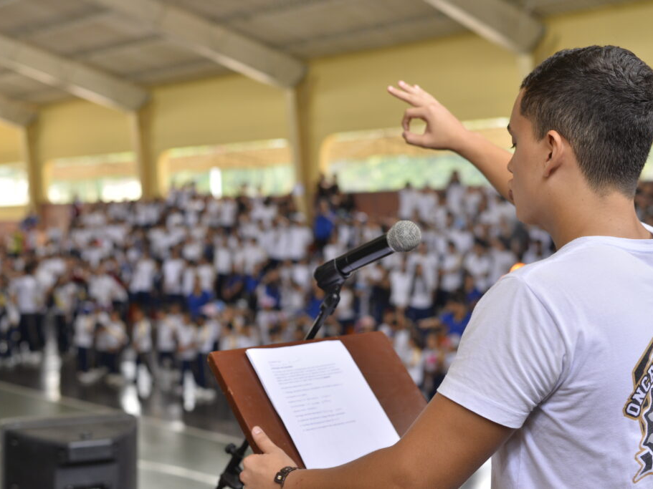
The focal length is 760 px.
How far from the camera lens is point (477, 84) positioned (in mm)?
14650

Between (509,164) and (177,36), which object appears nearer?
(509,164)

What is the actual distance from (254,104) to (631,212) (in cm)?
1805

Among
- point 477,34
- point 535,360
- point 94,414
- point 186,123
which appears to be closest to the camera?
point 535,360

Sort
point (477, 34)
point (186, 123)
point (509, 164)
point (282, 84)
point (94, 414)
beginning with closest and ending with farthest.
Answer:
point (509, 164)
point (94, 414)
point (477, 34)
point (282, 84)
point (186, 123)

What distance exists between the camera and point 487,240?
39.5 feet

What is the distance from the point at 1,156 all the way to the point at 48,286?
45.2 feet

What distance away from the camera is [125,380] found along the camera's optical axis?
12.5m

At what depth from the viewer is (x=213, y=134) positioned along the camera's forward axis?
19917 mm

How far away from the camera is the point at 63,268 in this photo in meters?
16.6

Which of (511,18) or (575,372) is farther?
(511,18)

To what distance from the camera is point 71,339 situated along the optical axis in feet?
48.3

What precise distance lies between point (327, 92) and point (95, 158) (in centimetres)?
984

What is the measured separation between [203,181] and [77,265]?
6.34m

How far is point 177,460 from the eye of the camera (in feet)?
28.1

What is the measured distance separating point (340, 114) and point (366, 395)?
15.9 m

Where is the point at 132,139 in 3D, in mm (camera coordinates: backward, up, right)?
(-22039, 3062, -5683)

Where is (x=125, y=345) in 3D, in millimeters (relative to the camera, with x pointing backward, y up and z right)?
(-12697, -1704, -3395)

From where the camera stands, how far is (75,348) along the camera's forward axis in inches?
539

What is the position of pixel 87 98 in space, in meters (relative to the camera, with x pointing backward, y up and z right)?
(-22.81, 4.43, -7.26)

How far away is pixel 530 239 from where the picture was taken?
38.5 feet

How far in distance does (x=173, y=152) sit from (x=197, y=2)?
7105mm
